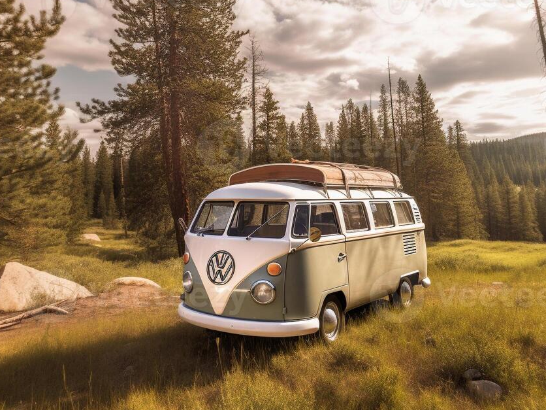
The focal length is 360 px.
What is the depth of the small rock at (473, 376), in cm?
478.5
